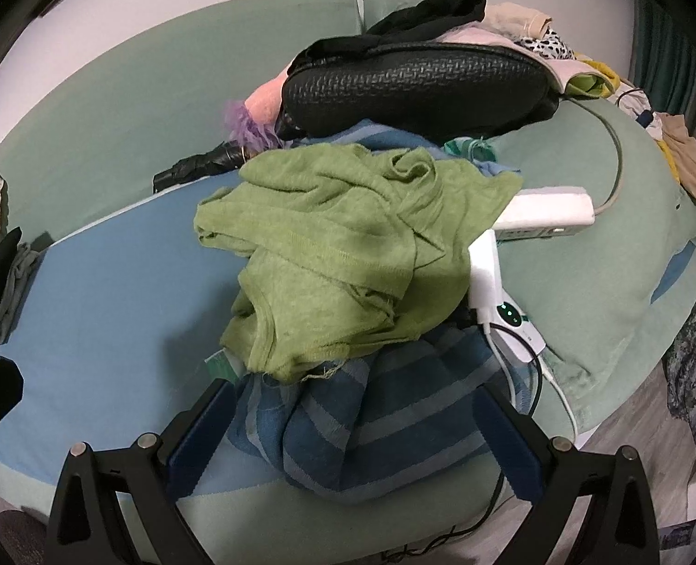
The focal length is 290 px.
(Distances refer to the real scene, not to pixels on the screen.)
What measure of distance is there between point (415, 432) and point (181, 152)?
0.630 m

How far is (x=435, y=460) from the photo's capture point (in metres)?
0.162

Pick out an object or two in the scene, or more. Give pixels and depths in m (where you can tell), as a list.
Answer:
- crumpled shirt [344, 252]: 0.165 m
- power strip [549, 213]: 0.190 m
- striped cloth [373, 432]: 0.171 m
- handbag [414, 90]
- bed [94, 307]

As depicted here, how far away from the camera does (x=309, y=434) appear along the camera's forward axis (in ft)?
0.522

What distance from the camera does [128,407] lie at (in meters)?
0.225

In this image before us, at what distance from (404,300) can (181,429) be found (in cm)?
13.9

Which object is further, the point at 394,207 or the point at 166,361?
the point at 166,361

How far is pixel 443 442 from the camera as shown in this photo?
166 mm

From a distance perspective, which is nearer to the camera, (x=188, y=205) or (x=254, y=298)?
(x=254, y=298)

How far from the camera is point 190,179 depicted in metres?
0.454

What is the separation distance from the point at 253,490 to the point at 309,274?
194mm

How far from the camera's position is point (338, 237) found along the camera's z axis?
6.69 inches

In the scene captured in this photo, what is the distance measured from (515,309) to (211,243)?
10.90 inches

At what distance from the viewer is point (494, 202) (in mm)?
155

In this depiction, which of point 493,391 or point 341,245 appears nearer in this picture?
point 493,391

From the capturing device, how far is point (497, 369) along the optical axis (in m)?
0.201

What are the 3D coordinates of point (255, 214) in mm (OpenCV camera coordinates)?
(-67, -50, 194)

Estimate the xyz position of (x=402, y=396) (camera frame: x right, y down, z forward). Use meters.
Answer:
(0.038, 0.079, 0.184)
